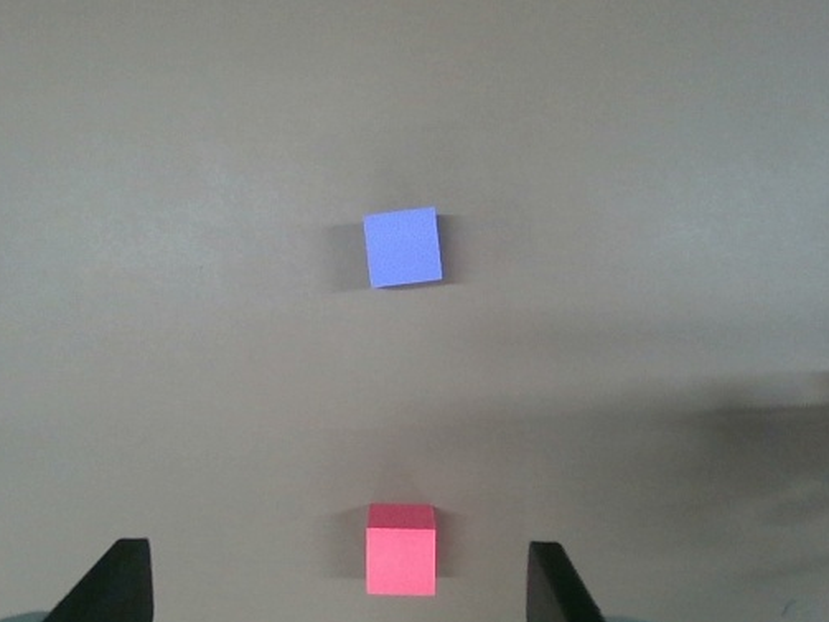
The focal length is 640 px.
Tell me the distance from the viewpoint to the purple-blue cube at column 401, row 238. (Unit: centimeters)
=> approximately 53.3 centimeters
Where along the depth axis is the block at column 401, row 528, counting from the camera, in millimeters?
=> approximately 558 millimeters
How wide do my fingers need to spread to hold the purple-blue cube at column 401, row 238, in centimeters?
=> approximately 5.9 centimeters
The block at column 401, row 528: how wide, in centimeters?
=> approximately 5.9 centimeters
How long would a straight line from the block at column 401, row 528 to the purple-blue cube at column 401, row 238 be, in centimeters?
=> approximately 25.1 centimeters
